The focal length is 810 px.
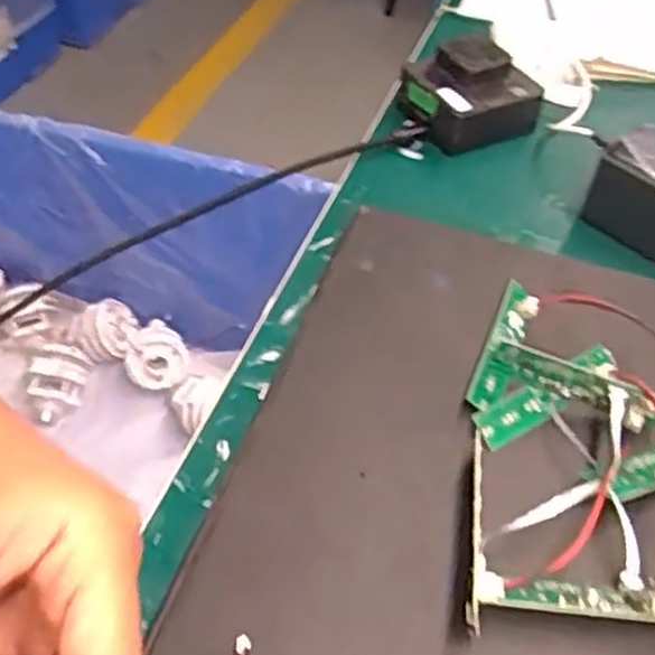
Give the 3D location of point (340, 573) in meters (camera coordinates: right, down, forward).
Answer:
(0.005, 0.097, 0.322)

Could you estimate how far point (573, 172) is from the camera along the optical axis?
19.24 inches

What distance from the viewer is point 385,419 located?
0.37 meters

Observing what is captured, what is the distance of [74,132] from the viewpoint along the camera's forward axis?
0.82m

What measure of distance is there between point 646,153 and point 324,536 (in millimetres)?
283

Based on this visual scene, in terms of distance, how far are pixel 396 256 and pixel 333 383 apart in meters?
0.09

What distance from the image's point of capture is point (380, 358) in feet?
1.28

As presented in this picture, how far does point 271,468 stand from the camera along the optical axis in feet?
1.15

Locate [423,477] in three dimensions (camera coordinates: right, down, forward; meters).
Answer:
(0.041, 0.064, 0.349)

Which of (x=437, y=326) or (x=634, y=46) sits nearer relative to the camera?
(x=437, y=326)

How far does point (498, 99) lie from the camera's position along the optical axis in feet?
1.70

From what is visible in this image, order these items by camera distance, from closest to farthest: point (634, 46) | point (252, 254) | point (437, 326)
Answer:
point (437, 326), point (634, 46), point (252, 254)

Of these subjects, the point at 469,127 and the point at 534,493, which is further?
the point at 469,127

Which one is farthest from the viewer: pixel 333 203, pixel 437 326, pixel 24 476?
pixel 333 203

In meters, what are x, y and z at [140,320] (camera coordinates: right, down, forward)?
(-0.229, -0.008, 0.987)

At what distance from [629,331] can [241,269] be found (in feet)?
1.84

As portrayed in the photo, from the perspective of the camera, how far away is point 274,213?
2.702ft

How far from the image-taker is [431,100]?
0.53m

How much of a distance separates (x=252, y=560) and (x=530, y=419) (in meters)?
0.14

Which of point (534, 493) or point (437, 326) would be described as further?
point (437, 326)

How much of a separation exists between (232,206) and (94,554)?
66.3cm

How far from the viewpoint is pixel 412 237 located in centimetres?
45.0

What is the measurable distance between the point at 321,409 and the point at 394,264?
4.07 inches
